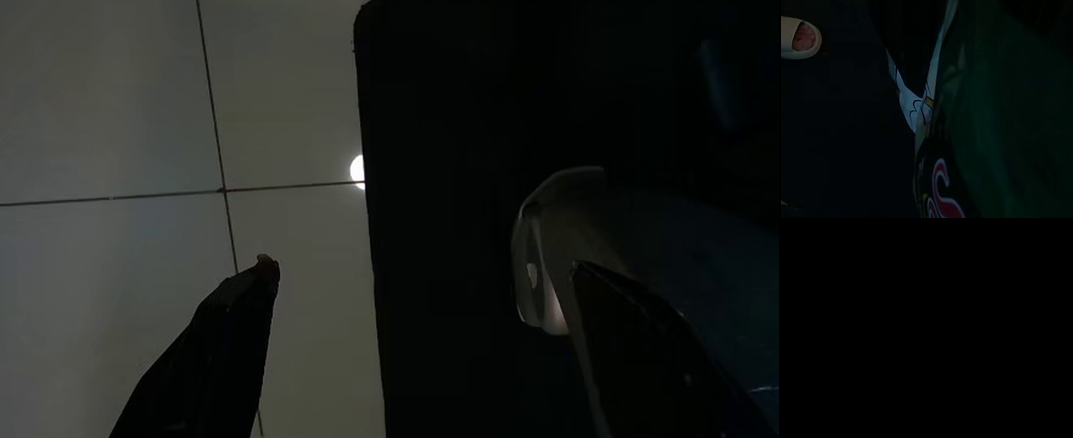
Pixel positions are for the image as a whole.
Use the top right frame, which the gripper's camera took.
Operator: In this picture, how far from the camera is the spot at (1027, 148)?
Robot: 6.8 centimetres.
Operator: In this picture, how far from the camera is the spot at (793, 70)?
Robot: 65.1 centimetres.
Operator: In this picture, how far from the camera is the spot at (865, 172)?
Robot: 54.1 centimetres.
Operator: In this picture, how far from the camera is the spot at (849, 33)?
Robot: 67.7 centimetres.
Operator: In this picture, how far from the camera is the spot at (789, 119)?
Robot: 60.3 centimetres.
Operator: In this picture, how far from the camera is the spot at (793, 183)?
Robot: 54.7 centimetres.
